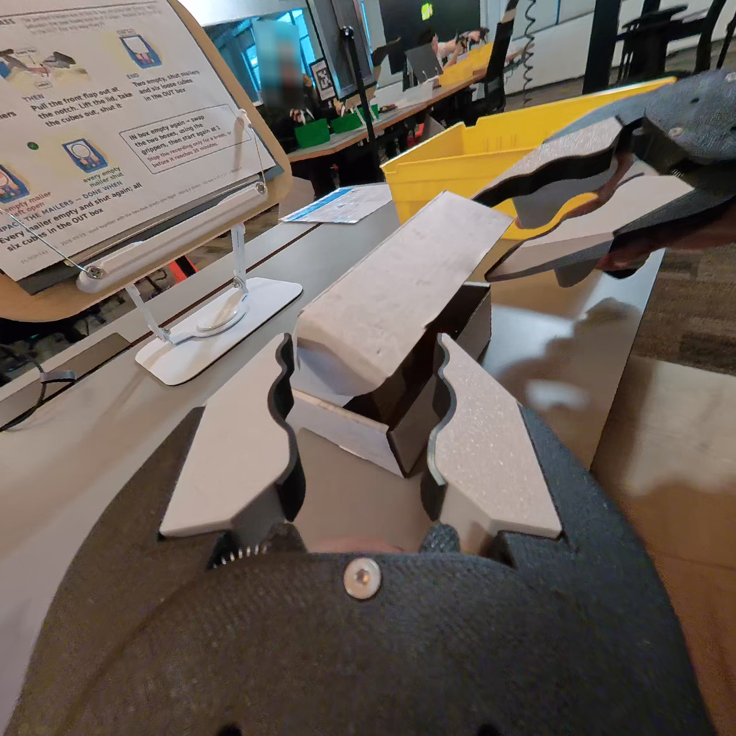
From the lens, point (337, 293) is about 14.5 centimeters away.
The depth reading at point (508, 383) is 23.7 centimeters.
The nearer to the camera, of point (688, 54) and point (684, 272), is point (684, 272).
